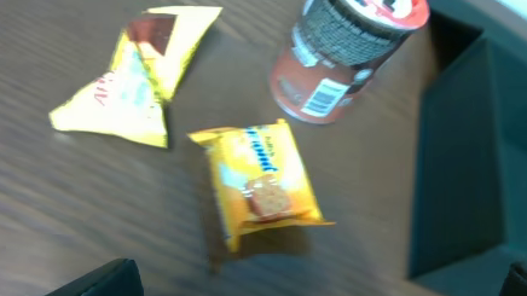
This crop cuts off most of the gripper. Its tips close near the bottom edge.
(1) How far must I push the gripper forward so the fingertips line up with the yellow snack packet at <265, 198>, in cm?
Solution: approximately 10.4 centimeters
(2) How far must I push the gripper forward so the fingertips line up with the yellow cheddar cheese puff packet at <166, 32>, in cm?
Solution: approximately 16.9 centimeters
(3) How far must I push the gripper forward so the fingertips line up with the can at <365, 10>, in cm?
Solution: approximately 14.7 centimeters
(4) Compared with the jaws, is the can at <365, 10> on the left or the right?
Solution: right
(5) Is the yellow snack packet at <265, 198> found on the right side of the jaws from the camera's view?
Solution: no
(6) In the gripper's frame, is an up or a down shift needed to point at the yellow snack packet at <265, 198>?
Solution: down
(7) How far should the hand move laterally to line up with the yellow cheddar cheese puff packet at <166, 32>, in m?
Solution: left: 0.091 meters
